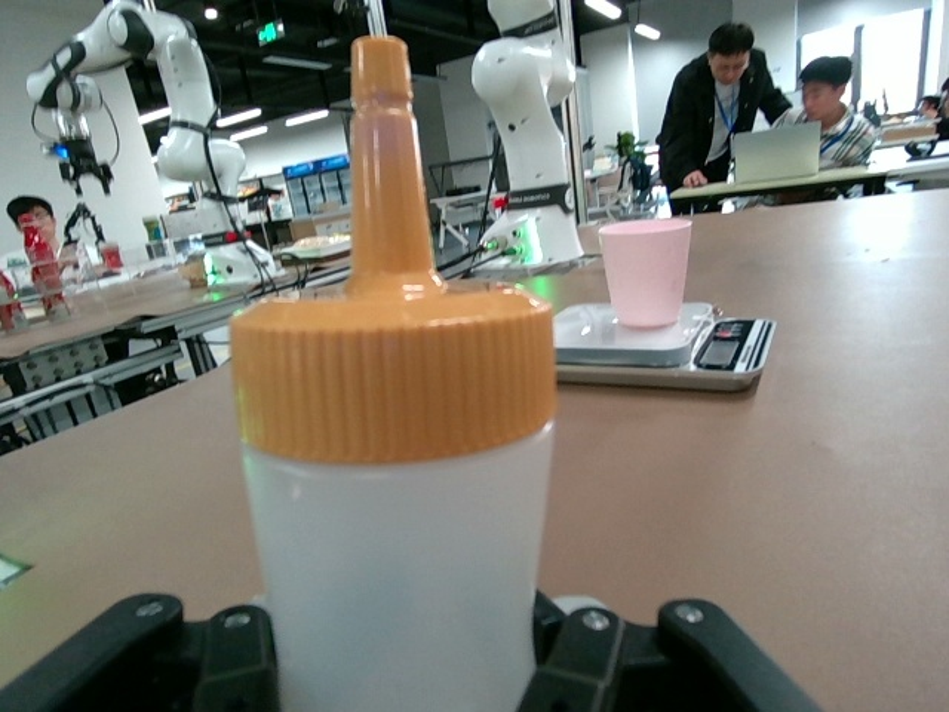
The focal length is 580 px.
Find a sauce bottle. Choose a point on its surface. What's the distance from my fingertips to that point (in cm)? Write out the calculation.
Where the fingertips would meet: pixel (440, 567), depth ≈ 16.4 cm
Sauce bottle: pixel (396, 488), depth ≈ 7.3 cm
Ahead = object depth - fingertip depth = 7.3 - 16.4 = -9.1 cm
Right of the fingertips ≈ 0.0 cm
Down from the fingertips ≈ -4.3 cm
Total distance = sqrt(ahead^2 + right^2 + down^2) = sqrt((-9.1)^2 + 0.0^2 + (-4.3)^2) = 10.1 cm
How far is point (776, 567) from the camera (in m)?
0.25
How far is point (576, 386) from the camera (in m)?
0.49
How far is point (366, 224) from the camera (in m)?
0.09
